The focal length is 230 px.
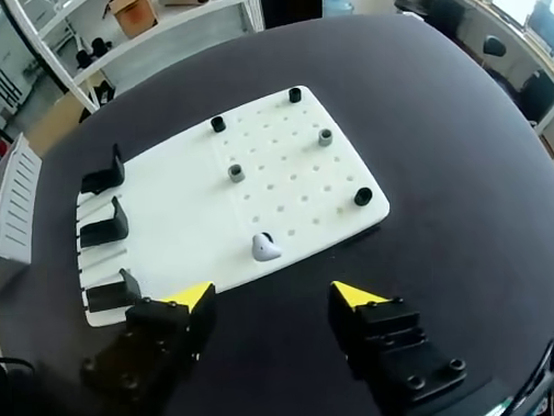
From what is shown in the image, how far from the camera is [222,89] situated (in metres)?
0.24

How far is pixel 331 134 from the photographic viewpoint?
184mm

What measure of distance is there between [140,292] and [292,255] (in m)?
0.13

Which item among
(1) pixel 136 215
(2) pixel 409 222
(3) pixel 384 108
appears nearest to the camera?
(2) pixel 409 222

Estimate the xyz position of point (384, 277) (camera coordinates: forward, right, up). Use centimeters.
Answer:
(15.4, 7.9, -5.2)

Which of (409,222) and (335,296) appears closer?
(335,296)

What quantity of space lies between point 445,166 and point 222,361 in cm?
26.0

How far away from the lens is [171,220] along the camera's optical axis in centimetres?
18.2

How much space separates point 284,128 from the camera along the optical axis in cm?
20.4

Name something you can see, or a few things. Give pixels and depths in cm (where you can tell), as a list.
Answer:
- board (293, 182): 18.3 cm
- box (11, 212)
- single white earbud (262, 247): 13.2 cm

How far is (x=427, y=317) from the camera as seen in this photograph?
0.448 feet

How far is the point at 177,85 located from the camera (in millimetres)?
261

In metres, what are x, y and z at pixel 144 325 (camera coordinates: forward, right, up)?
(0.068, -0.049, -0.044)

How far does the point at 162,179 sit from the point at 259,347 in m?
0.17

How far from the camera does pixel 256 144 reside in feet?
0.66

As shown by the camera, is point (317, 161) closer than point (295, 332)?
No

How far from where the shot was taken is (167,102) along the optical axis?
24.9 centimetres

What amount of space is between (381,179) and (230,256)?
0.448ft
